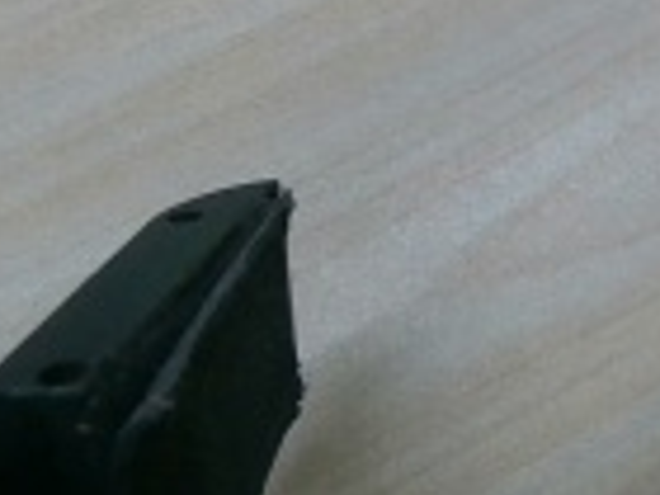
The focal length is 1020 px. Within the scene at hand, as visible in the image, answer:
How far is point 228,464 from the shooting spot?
7.9 cm

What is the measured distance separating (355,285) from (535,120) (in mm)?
30

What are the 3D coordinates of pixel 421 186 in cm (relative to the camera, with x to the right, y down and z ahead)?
(1.1, -0.7, 12.5)

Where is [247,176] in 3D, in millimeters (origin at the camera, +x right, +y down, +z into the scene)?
(-9, -9, 129)

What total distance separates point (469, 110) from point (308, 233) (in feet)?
0.082

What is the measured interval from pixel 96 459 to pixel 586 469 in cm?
6.1

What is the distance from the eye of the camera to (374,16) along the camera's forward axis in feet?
0.442

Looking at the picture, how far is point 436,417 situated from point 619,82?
0.048m

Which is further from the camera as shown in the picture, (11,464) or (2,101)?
(2,101)

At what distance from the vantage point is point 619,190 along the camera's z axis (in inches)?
4.72

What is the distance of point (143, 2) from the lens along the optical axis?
0.141 m

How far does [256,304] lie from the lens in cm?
8.2

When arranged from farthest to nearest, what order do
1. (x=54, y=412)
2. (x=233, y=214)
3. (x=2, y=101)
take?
(x=2, y=101) > (x=233, y=214) > (x=54, y=412)

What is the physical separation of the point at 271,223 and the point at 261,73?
5.4 centimetres

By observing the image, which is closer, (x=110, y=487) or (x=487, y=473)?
(x=110, y=487)

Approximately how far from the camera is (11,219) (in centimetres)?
13.2

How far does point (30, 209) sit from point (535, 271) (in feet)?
0.198

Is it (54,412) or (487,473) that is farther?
(487,473)

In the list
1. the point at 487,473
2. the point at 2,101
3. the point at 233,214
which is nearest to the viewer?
the point at 233,214

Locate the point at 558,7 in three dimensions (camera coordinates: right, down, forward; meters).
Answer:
(0.030, -0.032, 0.131)

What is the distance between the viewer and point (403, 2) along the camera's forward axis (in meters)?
0.135

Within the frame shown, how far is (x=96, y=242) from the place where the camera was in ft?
0.423

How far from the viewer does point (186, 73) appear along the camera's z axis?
0.136 metres
